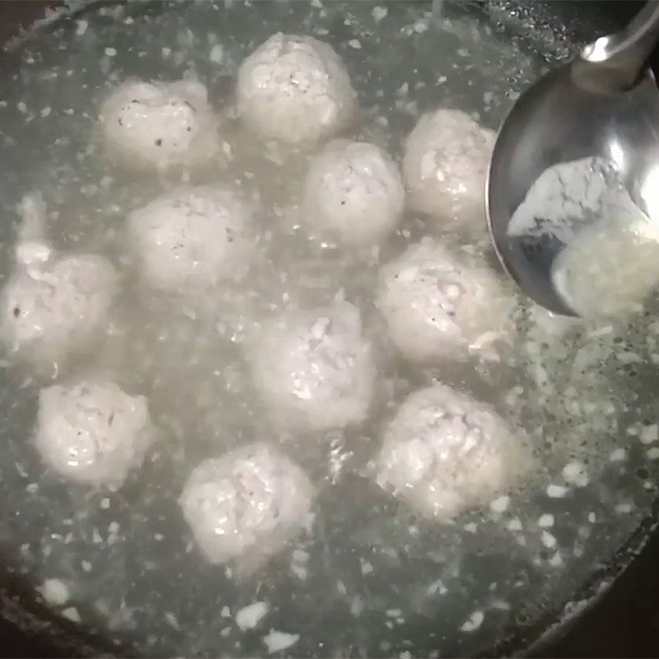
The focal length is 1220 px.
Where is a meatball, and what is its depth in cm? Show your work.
Pixel: (448, 453)
Edges: (379, 453), (525, 453)
Apparent span = 525 - 379 = 146 px
True span ≈ 3.9 cm
Distance from the camera = focal length × true span / apparent span = 1220 × 3.9 / 146 = 32.6 cm
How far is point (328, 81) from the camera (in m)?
0.370
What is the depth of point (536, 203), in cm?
35.0
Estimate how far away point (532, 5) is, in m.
0.415
